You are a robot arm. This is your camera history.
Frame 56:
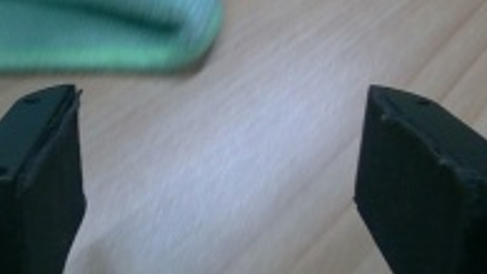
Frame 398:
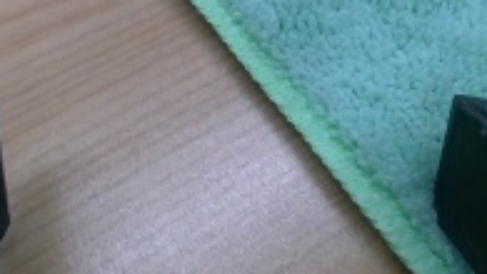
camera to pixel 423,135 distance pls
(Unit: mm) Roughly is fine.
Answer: 100mm
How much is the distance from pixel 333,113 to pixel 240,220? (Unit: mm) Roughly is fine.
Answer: 28mm
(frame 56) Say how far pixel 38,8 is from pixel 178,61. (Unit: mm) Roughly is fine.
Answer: 47mm
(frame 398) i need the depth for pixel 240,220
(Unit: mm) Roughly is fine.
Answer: 104mm
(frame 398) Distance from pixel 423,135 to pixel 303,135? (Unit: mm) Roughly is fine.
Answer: 23mm
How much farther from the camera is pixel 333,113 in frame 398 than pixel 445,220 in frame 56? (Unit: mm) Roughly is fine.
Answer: 28mm
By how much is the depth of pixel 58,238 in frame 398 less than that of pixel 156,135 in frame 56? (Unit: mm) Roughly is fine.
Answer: 47mm
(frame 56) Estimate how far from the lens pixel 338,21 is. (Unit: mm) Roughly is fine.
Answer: 177mm
